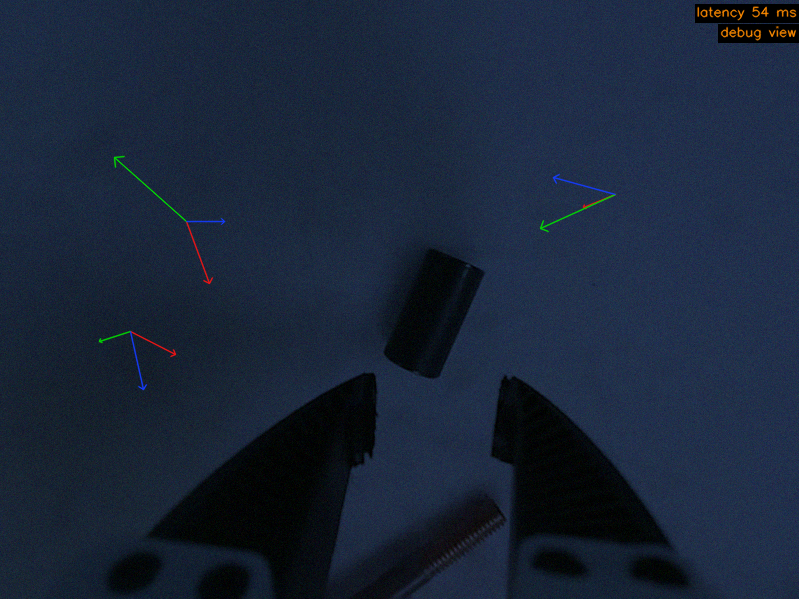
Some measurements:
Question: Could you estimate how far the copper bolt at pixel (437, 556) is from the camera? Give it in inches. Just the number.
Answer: 7

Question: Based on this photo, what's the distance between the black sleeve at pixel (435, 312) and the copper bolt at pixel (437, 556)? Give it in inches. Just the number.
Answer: 3

